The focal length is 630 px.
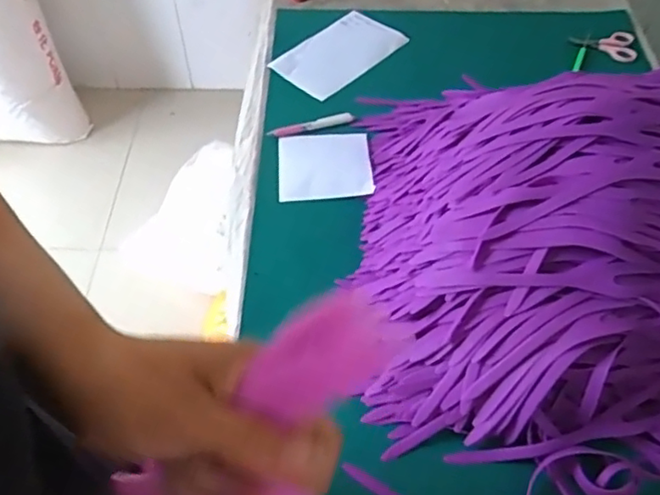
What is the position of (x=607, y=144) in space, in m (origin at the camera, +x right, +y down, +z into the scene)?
(0.289, -0.107, 0.656)

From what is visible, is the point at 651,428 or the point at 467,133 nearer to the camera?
the point at 651,428

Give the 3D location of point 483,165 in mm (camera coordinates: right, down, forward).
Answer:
(170, -91, 697)

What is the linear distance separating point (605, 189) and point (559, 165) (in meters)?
0.05

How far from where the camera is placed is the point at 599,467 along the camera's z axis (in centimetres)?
62.9

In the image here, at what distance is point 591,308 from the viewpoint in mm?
611

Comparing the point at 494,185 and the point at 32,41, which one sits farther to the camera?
the point at 32,41

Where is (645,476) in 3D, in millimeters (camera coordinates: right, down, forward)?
(310, 225, 620)

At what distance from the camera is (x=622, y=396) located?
0.65 meters

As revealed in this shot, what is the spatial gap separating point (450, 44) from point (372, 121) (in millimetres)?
325

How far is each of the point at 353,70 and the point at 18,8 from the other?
1225 millimetres

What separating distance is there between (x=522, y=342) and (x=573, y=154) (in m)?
0.20

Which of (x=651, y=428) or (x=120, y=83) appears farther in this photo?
(x=120, y=83)

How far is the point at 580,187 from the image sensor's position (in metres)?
0.63

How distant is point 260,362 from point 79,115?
81.35 inches

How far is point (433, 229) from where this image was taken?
0.71 metres

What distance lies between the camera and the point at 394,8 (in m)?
1.18

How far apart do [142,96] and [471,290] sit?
1986mm

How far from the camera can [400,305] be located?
0.69 metres

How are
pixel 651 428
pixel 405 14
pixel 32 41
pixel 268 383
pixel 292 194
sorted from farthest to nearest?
pixel 32 41 → pixel 405 14 → pixel 292 194 → pixel 651 428 → pixel 268 383

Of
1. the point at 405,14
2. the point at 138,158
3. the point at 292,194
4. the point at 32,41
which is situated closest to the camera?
the point at 292,194

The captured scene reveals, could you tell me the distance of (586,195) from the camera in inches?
24.55

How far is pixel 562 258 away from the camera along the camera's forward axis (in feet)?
2.04
